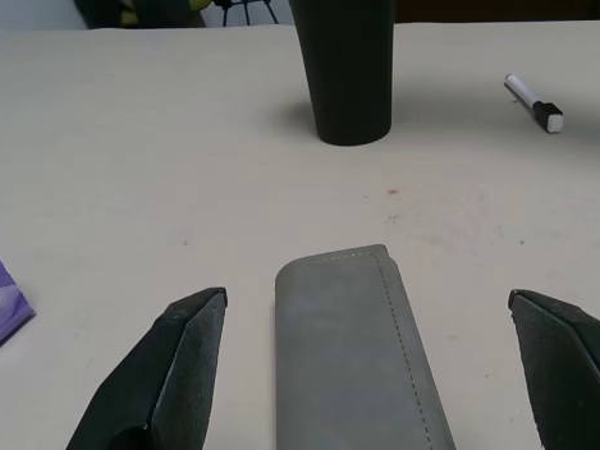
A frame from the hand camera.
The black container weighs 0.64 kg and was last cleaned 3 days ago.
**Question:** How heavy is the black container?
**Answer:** The black container weighs 0.64 kg.

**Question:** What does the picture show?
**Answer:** A grey item with stitched edges lies on a pale tabletop between two dark gripper fingers, with a black tapered container, a white marker with a black cap and a bit of something purple around it.

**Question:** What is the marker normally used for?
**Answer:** writing on a whiteboard

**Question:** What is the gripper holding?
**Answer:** nothing

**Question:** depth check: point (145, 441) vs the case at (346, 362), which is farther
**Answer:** The case at (346, 362) is the more distant one.

